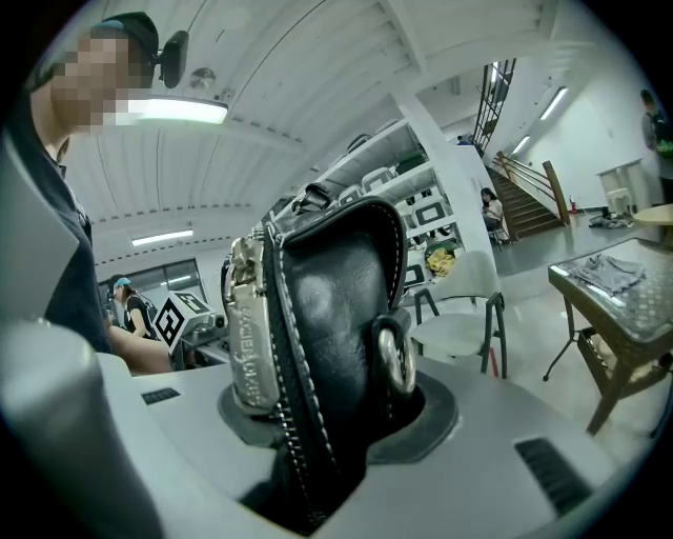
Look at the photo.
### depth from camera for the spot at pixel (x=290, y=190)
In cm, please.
I'd say 281.6 cm.

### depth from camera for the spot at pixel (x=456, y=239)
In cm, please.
I'd say 140.7 cm.

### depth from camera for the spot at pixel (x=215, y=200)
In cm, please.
I'd say 247.9 cm.

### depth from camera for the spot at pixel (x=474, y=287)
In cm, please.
I'd say 79.4 cm.

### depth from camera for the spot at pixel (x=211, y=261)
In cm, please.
I'd say 376.5 cm.

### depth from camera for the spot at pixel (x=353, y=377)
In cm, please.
I'd say 7.2 cm.

